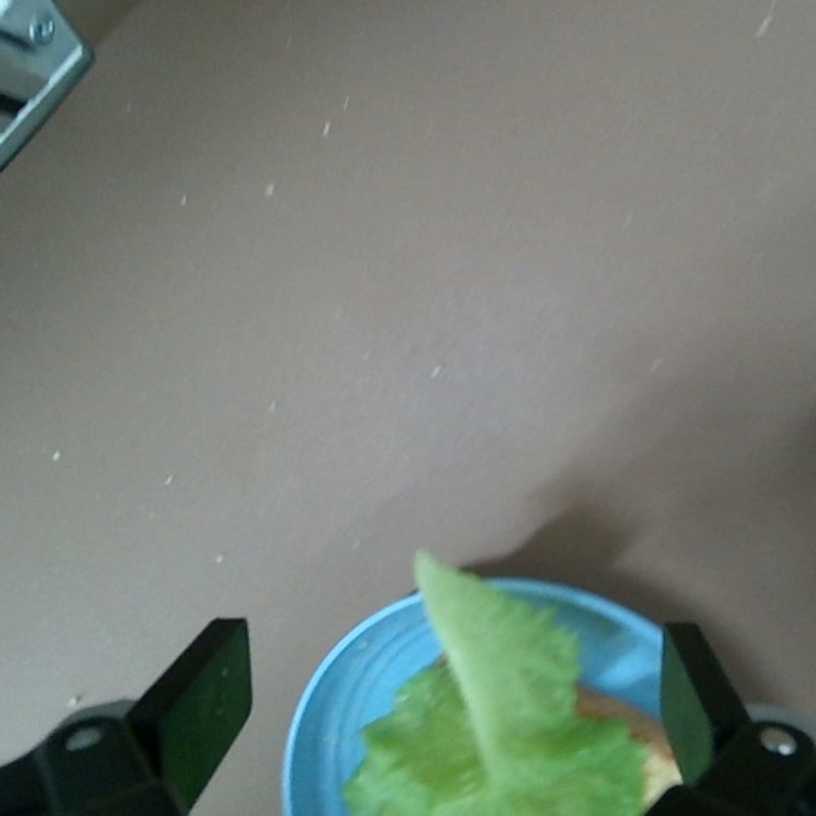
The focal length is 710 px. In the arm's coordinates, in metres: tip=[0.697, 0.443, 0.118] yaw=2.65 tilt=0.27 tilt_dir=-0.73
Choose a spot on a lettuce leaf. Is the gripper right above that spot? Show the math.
Lettuce leaf: at (482, 735)
Where the gripper would land: (559, 515)
Offset right in the image ≈ -0.021 m
Offset up in the image ≈ -0.071 m
Image right, in the arm's axes = (cos(yaw), sin(yaw)) = (cos(2.65), sin(2.65)) = (-0.882, 0.472)
Image up, in the arm's axes = (-sin(yaw), cos(yaw)) = (-0.472, -0.882)
Move = offset right × image right + offset up × image up = -0.021 × (-0.882, 0.472) + (-0.071) × (-0.472, -0.882) = (0.052, 0.053) m
Goal = tip + move = (0.697, 0.443) + (0.052, 0.053) = (0.749, 0.496) m
Distance to move = √(0.052² + 0.053²) = 0.074 m
Lined up (within 0.02 m)? 0.074 ≥ 0.02, so no
